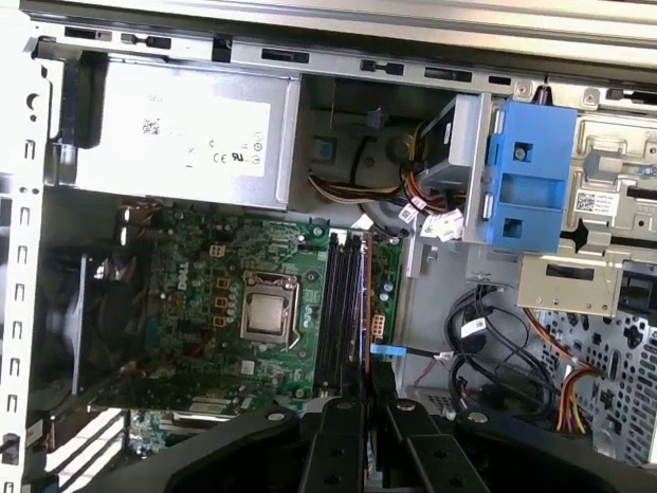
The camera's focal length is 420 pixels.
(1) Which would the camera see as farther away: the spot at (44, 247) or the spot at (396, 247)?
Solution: The spot at (396, 247)
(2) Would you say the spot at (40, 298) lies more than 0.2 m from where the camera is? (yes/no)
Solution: Yes
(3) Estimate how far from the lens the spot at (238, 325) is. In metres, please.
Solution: 0.398 m
